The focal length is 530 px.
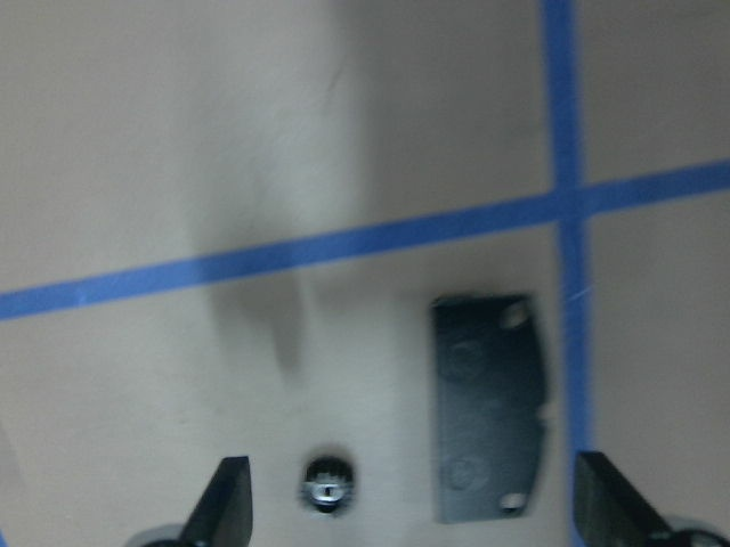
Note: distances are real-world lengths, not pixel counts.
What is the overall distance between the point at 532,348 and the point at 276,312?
0.090 meters

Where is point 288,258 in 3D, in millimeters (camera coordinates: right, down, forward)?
(-28, -6, 183)

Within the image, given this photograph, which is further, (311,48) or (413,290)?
(413,290)

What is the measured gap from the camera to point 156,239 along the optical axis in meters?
0.181

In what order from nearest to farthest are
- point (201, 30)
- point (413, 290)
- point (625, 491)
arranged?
point (625, 491) → point (201, 30) → point (413, 290)

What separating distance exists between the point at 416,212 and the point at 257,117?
60 mm

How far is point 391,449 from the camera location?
0.205 m

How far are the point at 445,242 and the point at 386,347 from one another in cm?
4.4

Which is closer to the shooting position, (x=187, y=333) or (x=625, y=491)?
(x=625, y=491)

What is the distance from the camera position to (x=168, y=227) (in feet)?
0.592

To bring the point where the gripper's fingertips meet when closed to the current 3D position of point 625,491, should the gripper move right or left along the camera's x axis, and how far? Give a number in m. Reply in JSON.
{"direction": "right", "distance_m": 0.047}

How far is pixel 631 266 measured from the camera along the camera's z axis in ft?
0.601

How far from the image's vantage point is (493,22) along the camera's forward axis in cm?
16.1

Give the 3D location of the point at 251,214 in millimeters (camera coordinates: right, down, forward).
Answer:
(-39, -21, 179)

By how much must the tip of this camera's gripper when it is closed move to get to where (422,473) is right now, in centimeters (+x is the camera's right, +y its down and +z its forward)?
(0.9, 2.0, 4.7)

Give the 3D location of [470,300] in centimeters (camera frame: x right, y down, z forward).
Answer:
(3.5, 0.8, 17.8)

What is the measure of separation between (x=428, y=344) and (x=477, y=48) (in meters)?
0.100

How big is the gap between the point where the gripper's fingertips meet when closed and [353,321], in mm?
53

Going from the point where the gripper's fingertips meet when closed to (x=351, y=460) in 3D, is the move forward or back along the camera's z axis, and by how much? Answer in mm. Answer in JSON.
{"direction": "forward", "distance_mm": 46}

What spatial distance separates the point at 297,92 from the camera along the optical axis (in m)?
0.168

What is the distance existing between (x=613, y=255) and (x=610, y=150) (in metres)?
0.036

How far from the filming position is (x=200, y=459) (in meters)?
0.206

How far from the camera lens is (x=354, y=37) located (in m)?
0.163

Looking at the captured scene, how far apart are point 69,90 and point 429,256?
0.422 ft

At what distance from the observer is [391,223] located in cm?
17.9

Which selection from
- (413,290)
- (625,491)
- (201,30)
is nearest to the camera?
(625,491)

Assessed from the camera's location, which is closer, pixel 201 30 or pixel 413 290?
pixel 201 30
